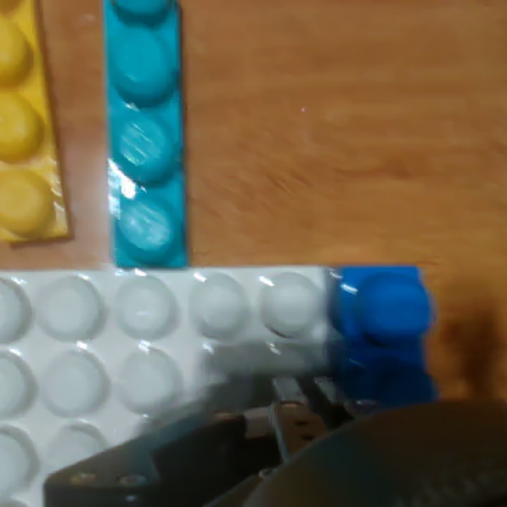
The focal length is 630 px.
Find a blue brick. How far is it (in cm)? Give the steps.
Location: (380, 302)
Endpoints: (339, 338), (423, 335)
Size in the image = √((423 - 339)² + (338 - 335)²) = 84 px
Physical size ≈ 3.2 cm
Depth = focal length × physical size / size in the image = 630 × 3.2 / 84 = 24.0 cm
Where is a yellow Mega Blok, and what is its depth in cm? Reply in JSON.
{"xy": [2, 37], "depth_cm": 26.7}
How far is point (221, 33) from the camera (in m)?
0.31
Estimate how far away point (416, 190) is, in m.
0.31
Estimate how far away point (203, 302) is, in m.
0.27
